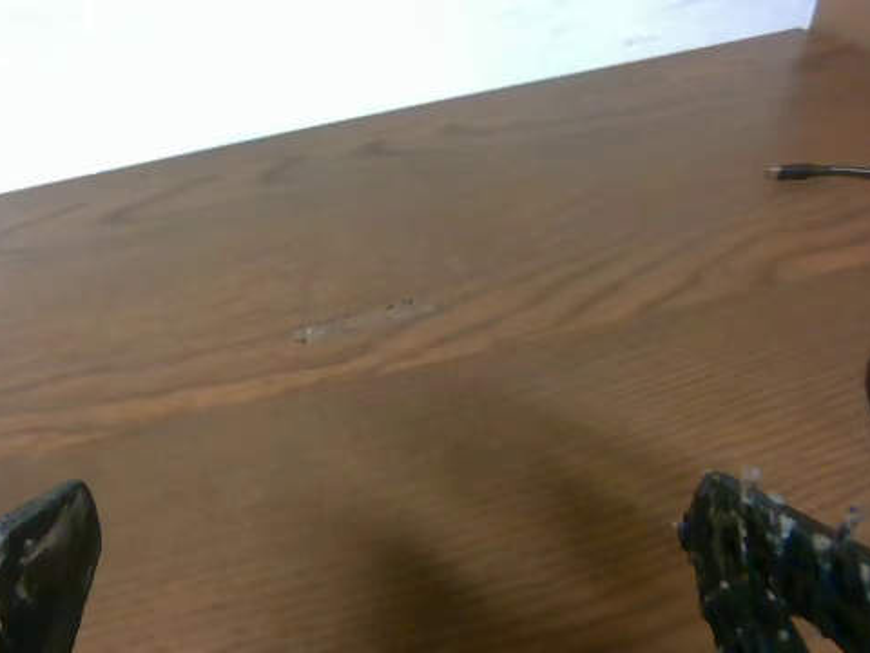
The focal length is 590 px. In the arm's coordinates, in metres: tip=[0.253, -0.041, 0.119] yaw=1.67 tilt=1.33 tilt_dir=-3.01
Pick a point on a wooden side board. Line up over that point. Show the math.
Wooden side board: pixel (392, 343)
Where the gripper would land: below the picture
Offset right in the picture ~ -0.014 m
Offset up in the picture ~ 0.186 m
Picture right, in the arm's axes = (cos(yaw), sin(yaw)) = (cos(1.67), sin(1.67)) = (-0.099, 0.995)
Picture up, in the arm's axes = (-sin(yaw), cos(yaw)) = (-0.995, -0.099)
Move = offset right * picture right + offset up * picture up = -0.014 * (-0.099, 0.995) + 0.186 * (-0.995, -0.099) = (-0.184, -0.032) m
Goal = tip + move = (0.253, -0.041) + (-0.184, -0.032) = (0.069, -0.073) m
Distance to move = sqrt((-0.184)**2 + (-0.032)**2) = 0.187 m
Lined up to begin with (within 0.02 m)? 0.187 >= 0.02, so no
